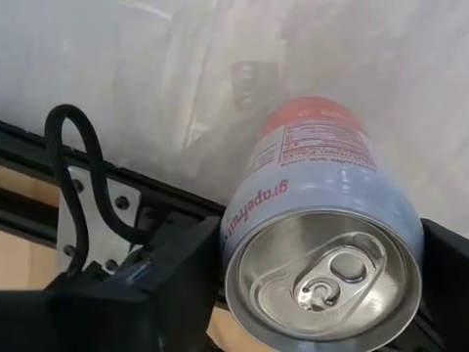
**In the image from the wrist camera, what shift lines the gripper up on the black frame rail @ (21, 147)? In mm, please. No need to be exact.**
176 millimeters to the left; 6 millimeters up

**Depth estimate for the black frame rail @ (21, 147), please. In mm, please. No need to be exact.**
202 millimeters

**I want to know the distance between the gripper fingertips and the silver soda can @ (322, 245). In mm, please. No need to be exact.**
24 millimeters

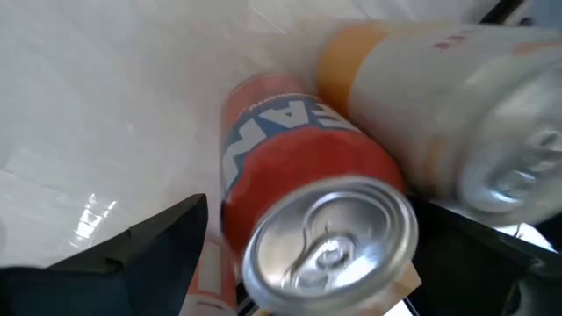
**In the image from the wrist camera, what shift lines the gripper up on the paler can @ (457, 96)? In mm, please. No need to be exact.**
44 millimeters to the right; 42 millimeters up

**Depth estimate for the orange Fanta can @ (404, 88), please. In mm, please. No need to be exact.**
106 millimeters

